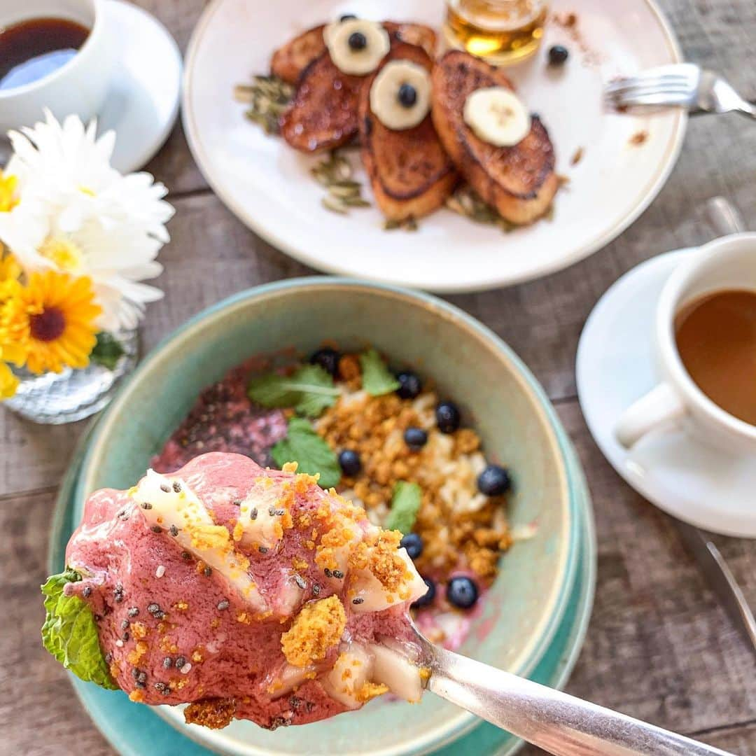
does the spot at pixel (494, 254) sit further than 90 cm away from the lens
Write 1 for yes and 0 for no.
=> 0
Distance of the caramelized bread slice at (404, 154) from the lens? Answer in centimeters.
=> 58.1
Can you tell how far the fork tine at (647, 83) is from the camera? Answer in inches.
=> 23.2
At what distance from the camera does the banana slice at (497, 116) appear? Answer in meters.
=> 0.580
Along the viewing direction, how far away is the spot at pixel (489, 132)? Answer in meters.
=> 0.574
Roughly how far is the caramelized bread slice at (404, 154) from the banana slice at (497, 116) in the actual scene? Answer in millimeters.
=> 51
